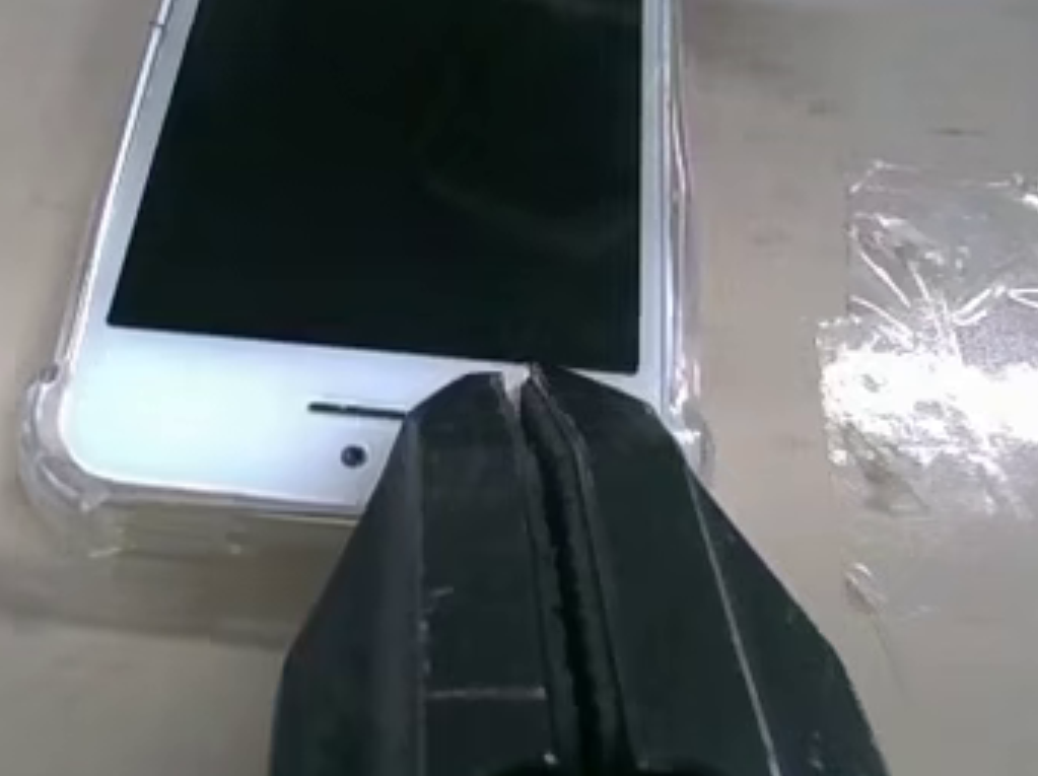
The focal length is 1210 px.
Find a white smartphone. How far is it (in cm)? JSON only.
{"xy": [388, 184], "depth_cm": 12.0}
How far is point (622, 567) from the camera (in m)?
0.068
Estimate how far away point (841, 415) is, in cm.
11.7
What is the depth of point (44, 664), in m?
0.103
